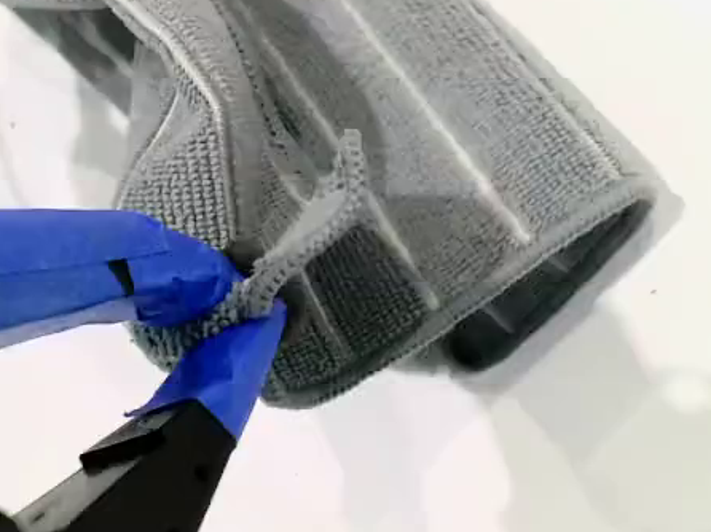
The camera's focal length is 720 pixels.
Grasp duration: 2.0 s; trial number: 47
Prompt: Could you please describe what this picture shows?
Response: A gripper with blue-covered fingertips is pinching a grey, textured cloth with lighter stripes over a white surface.

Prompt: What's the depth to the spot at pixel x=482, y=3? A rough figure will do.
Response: approximately 197 mm

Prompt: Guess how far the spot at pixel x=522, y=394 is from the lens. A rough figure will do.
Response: approximately 215 mm

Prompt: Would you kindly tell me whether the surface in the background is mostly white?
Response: Yes, the background surface is mostly white.

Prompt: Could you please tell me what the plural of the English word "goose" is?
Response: The plural of "goose" is "geese".

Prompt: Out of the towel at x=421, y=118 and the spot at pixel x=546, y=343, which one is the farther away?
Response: the spot at pixel x=546, y=343

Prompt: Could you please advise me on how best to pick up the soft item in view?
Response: Pinch a raised fold or edge of the fabric firmly and lift it slowly so that it doesn't slip.

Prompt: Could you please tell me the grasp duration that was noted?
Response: The grasp duration noted was 2.0 s.

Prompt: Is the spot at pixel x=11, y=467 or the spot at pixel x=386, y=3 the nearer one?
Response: the spot at pixel x=386, y=3

